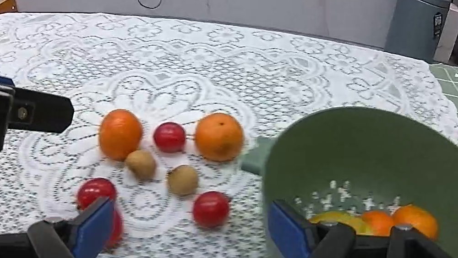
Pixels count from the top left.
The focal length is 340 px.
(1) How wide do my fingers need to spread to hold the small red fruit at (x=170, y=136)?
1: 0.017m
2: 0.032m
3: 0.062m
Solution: 2: 0.032m
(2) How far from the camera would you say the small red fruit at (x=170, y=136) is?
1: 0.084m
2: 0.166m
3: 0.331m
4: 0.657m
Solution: 3: 0.331m
